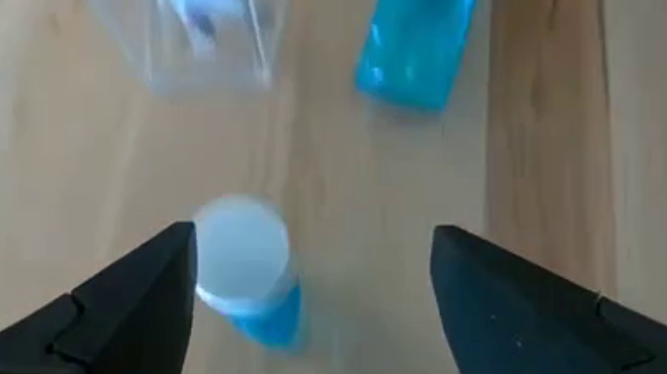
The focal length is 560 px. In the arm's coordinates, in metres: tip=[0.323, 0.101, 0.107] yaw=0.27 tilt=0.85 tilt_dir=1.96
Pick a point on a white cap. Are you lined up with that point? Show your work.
White cap: pixel (243, 274)
Where the gripper would land, going straight down: (333, 351)
Gap right in the image: about -0.016 m
Gap up in the image: about 0.001 m
Image right, in the arm's axes = (cos(yaw), sin(yaw)) = (cos(0.27), sin(0.27)) = (0.964, 0.267)
Image up, in the arm's axes = (-sin(yaw), cos(yaw)) = (-0.267, 0.964)
Move = gap right * image right + gap up * image up = -0.016 * (0.964, 0.267) + 0.001 * (-0.267, 0.964) = (-0.016, -0.003) m
Target = tip + move = (0.323, 0.101) + (-0.016, -0.003) = (0.307, 0.098) m
Distance to move = sqrt((-0.016)^2 + (-0.003)^2) = 0.016 m
Lined up (within 0.02 m)? 0.016 < 0.02, so yes
